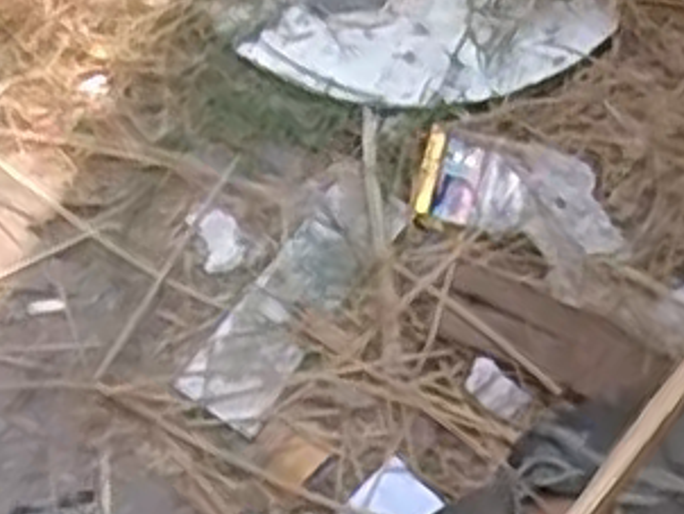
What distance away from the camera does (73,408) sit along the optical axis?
865mm

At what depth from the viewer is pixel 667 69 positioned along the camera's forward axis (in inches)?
35.85

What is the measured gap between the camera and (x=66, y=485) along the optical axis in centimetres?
83.8

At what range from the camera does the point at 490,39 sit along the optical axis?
0.924 m

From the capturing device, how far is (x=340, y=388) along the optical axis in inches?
32.94

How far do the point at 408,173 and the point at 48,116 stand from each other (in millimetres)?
264

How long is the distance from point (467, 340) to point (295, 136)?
0.646 ft

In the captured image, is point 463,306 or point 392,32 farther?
point 392,32

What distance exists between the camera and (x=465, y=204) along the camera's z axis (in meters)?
0.890

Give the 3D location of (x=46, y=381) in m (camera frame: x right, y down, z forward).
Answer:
(-0.196, 0.083, 0.878)

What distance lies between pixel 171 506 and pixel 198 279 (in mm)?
160

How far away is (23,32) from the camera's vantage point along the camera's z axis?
972 millimetres

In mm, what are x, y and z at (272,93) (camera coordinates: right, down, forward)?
(-49, -117, 933)

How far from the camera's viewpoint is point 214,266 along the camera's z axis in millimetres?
900

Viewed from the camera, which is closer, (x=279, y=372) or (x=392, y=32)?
(x=279, y=372)

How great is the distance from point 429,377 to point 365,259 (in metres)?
0.091

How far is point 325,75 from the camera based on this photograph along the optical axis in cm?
93.5

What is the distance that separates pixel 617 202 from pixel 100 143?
1.208ft

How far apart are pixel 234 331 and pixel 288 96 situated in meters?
0.179

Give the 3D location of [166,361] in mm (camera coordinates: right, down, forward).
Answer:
(-117, 70, 881)
